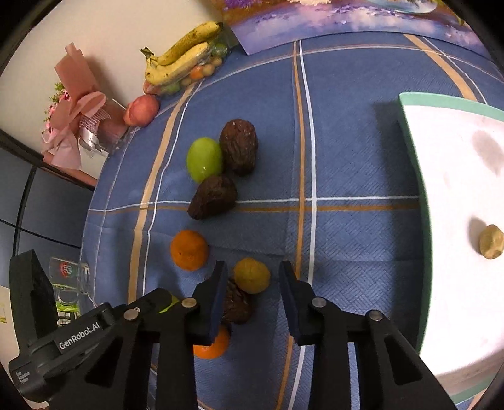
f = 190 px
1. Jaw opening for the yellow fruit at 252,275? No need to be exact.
3 centimeters.
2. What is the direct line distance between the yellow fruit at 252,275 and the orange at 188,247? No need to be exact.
6 centimeters.
